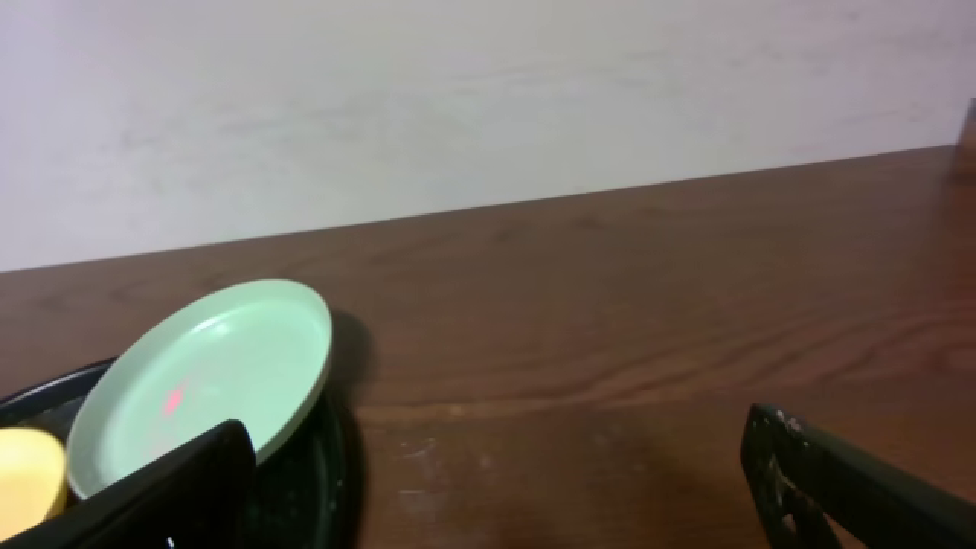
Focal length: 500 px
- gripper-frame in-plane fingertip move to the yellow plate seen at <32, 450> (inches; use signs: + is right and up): [-12.0, -6.9]
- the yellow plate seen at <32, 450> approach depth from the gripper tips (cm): 17.6
